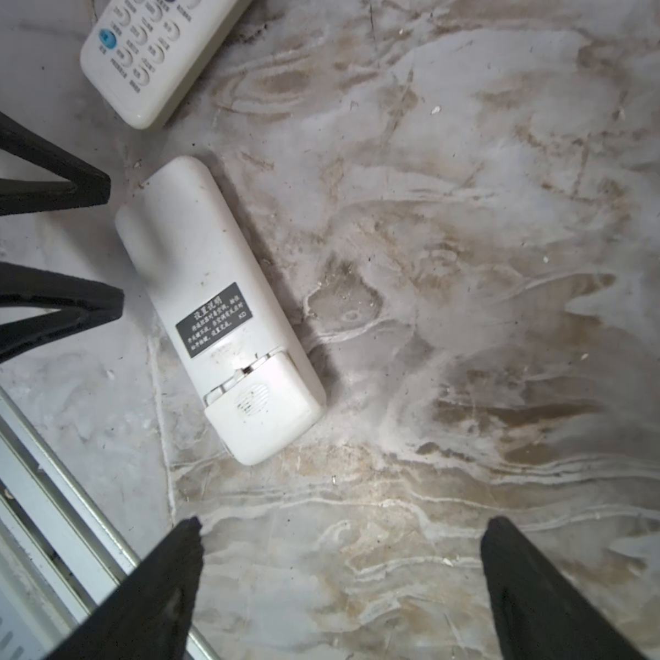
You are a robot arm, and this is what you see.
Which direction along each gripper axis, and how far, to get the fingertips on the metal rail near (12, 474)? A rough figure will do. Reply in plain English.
It's 8 inches to the left, 4 inches down and 4 inches forward.

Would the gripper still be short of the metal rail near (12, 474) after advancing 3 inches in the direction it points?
Yep.

